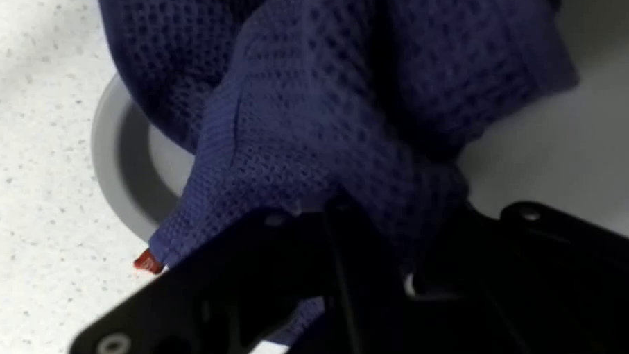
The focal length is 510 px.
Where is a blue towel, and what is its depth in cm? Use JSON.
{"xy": [329, 17], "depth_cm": 11.5}
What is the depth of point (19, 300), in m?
0.259
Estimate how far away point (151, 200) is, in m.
0.222
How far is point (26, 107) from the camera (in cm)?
21.3
